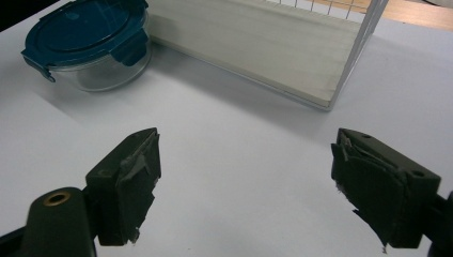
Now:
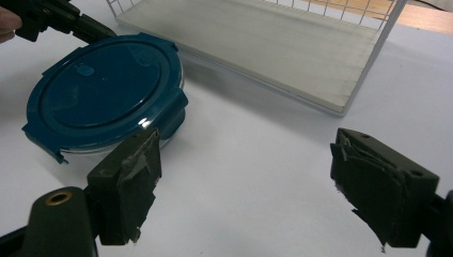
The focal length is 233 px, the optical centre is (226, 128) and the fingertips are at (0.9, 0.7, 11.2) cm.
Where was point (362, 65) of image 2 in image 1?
[346, 59]
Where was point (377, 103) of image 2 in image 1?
[363, 97]
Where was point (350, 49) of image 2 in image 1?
[337, 44]
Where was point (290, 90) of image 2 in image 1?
[276, 86]
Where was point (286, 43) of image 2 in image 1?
[274, 39]
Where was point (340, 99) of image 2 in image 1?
[326, 93]
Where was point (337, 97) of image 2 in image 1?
[323, 92]
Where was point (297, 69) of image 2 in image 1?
[284, 64]
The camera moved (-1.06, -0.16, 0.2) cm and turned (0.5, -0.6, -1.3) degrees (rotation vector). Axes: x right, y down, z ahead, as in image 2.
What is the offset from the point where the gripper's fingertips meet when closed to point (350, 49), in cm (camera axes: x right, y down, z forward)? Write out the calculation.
In image 1: (337, 44)
Lens distortion: small
With the camera's turn undone = (337, 44) rotated by (-0.5, 0.6, 1.3) degrees = (342, 48)
Shift in x = 342 - 350 = -8 px, too small to triangulate
Estimated depth ≈ 29.1 cm
Right of the camera ≈ 15.7 cm
Down from the camera ≈ -9.9 cm
From the fingertips = (right, down, depth) - fingertips = (15.7, -9.9, 29.1) - (0.9, 0.7, 11.2) = (14.8, -10.6, 17.9) cm
Between the fingers? no
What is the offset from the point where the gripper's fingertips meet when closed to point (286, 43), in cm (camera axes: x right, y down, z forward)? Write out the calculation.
In image 1: (274, 39)
Lens distortion: small
With the camera's turn undone = (274, 39) rotated by (-0.5, 0.6, 1.3) degrees = (278, 42)
Shift in x = 278 - 286 = -8 px, too small to triangulate
Estimated depth ≈ 31.0 cm
Right of the camera = (x - centre x) * depth / focal length = (286 - 226) * 31.0 / 233 = 8.0 cm
Down from the camera = (y - centre y) * depth / focal length = (43 - 128) * 31.0 / 233 = -11.3 cm
From the fingertips = (right, down, depth) - fingertips = (8.0, -11.3, 31.0) - (0.9, 0.7, 11.2) = (7.1, -12.0, 19.8) cm
Between the fingers? no
